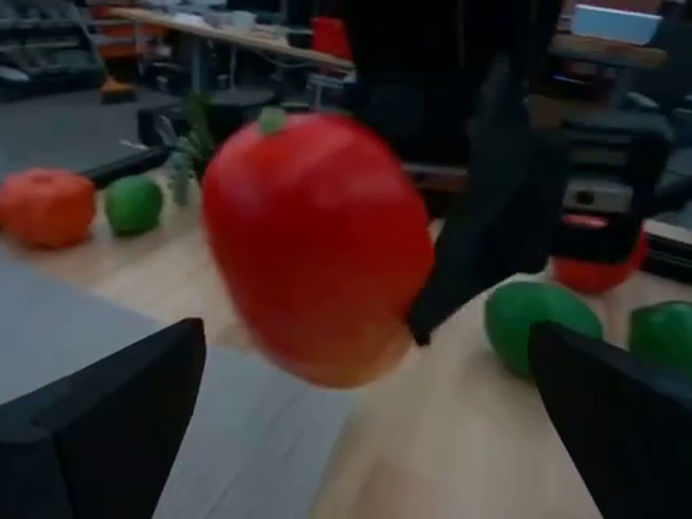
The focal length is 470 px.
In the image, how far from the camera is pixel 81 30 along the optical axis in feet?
11.79

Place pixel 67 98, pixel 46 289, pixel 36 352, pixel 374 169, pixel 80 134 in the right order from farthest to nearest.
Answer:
pixel 67 98 > pixel 80 134 > pixel 46 289 > pixel 36 352 > pixel 374 169

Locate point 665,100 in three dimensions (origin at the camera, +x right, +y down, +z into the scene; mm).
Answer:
(1875, -936, 2770)

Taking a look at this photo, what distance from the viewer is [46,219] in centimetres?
37.8

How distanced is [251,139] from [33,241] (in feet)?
1.20

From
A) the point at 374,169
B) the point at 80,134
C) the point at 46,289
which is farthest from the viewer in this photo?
the point at 80,134

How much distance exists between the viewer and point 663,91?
274.3 centimetres

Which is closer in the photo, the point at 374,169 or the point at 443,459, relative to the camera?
the point at 374,169

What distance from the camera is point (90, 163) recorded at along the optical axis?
102.92 inches

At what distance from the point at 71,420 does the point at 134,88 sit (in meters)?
4.20

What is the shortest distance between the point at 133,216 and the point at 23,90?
12.860ft

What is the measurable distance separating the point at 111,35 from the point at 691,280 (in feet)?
14.23

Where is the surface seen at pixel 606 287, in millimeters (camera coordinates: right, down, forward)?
(253, 27, 458)

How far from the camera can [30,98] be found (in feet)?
11.35

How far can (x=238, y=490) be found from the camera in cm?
23.9

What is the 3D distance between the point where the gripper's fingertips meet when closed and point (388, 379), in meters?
0.23

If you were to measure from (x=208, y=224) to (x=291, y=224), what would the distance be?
0.03 metres

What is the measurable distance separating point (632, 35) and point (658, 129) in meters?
2.05

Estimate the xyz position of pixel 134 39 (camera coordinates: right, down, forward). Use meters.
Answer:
(-1.740, -1.810, 3.785)

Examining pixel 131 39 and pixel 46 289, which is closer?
pixel 46 289

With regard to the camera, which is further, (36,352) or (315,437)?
(36,352)

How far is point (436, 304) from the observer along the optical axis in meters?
0.14

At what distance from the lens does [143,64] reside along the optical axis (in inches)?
144.80

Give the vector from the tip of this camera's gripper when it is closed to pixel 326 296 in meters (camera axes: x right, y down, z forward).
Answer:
(-0.012, -0.011, 0.007)

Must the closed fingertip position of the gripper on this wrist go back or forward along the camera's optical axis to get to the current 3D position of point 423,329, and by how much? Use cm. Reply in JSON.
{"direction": "forward", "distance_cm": 2.4}

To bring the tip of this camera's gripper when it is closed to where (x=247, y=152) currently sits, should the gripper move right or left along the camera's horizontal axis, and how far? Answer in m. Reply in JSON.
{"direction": "left", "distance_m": 0.031}

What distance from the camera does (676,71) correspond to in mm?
2733
